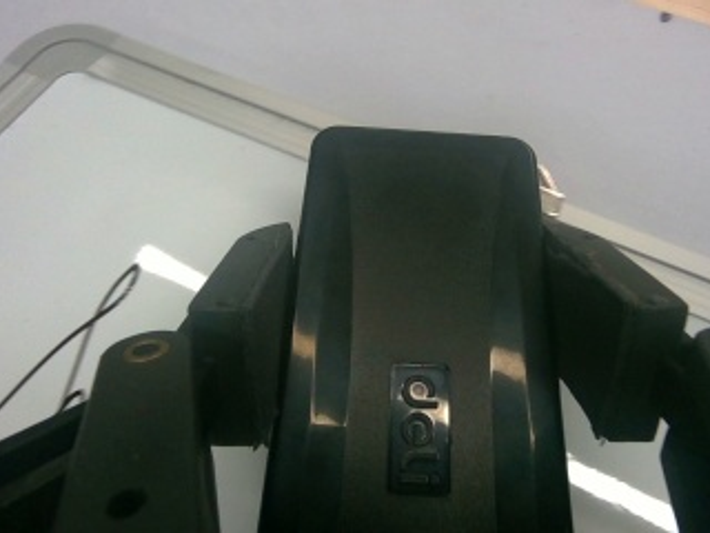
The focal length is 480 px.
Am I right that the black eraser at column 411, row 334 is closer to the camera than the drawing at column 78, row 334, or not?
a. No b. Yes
b
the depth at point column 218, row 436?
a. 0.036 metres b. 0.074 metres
b
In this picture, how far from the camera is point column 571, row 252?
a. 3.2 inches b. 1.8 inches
a
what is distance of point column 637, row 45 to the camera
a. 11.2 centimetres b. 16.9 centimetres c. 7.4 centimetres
b
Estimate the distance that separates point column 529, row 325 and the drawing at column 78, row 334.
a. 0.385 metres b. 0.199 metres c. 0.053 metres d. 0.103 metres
d
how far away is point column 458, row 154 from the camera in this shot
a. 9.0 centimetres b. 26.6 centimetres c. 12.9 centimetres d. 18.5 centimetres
a
